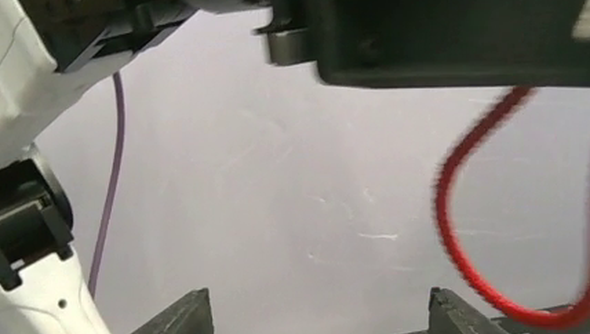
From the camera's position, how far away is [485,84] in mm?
139

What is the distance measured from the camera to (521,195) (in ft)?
2.71

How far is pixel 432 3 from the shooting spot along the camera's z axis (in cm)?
14.4

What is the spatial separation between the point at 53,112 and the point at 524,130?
0.62 m

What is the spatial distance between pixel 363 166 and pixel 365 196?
0.143 ft

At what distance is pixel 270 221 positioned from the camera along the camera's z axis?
772mm

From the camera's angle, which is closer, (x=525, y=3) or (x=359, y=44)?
(x=525, y=3)

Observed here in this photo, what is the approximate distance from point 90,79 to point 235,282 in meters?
0.51

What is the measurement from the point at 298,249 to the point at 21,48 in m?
0.53

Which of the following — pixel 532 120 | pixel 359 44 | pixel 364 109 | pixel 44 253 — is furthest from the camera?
pixel 532 120

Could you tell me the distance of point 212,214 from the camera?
752 millimetres

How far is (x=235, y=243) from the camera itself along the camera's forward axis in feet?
2.54

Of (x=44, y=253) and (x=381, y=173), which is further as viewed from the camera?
(x=381, y=173)

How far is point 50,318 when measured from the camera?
0.43 m

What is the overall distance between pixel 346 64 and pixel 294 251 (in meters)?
0.65

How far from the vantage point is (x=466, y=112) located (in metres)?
0.76

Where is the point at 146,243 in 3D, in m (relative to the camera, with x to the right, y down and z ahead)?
(-0.184, 0.096, 0.751)

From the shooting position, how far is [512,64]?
0.434 feet

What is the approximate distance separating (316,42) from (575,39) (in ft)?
0.22

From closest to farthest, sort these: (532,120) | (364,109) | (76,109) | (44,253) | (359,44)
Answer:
(359,44) < (44,253) < (76,109) < (364,109) < (532,120)

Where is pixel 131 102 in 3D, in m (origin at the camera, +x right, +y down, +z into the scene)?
(-0.180, -0.069, 0.682)

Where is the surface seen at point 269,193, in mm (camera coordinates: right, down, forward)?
(-31, 35, 757)

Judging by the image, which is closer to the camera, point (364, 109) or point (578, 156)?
point (364, 109)
